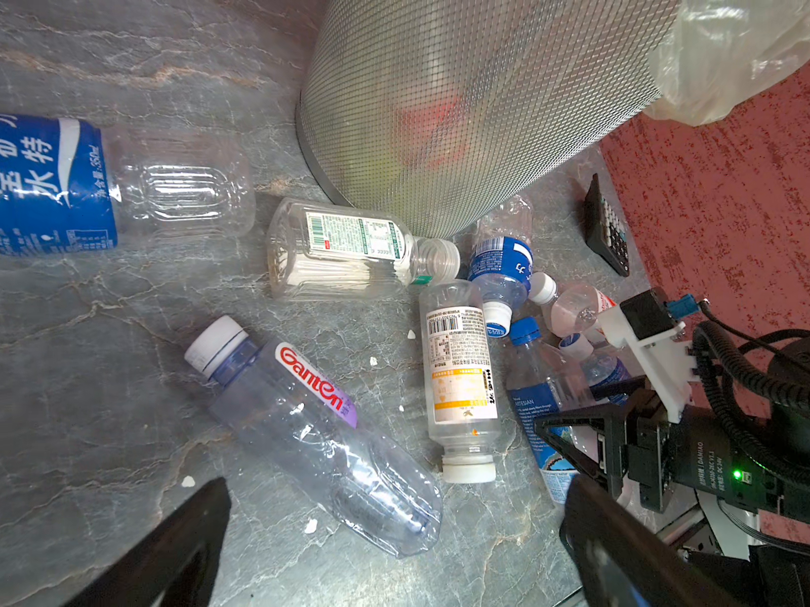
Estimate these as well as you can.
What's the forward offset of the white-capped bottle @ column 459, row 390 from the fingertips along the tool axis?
14.3 cm.

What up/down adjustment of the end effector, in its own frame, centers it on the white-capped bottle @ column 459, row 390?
Down by 8.6 cm.

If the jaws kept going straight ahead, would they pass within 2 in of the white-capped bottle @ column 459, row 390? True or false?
False.

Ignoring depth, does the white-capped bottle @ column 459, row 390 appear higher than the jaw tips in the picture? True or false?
True.

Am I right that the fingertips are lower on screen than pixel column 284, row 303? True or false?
True.

